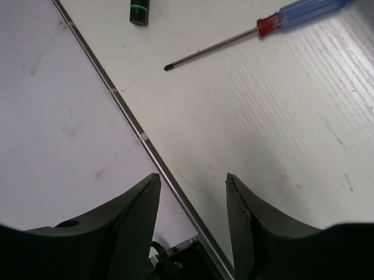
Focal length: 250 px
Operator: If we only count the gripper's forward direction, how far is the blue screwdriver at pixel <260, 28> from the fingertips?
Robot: 12.4 cm.
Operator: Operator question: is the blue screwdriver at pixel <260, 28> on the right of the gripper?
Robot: Yep.
